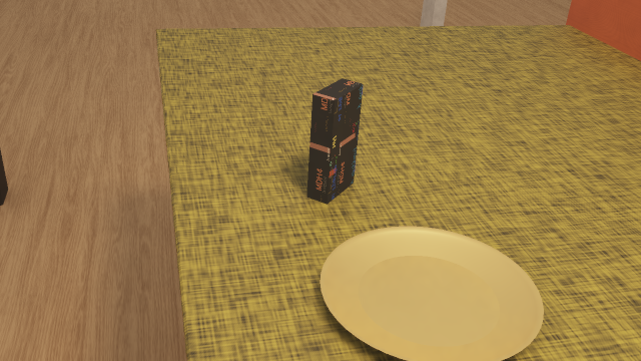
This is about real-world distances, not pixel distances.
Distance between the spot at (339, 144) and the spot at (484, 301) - 220 millimeters
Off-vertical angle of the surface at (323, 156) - 0 deg
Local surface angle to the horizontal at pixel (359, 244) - 23 deg
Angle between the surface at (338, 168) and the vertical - 0 deg
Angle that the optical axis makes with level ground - 29 deg
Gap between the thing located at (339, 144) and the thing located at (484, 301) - 79 millimeters
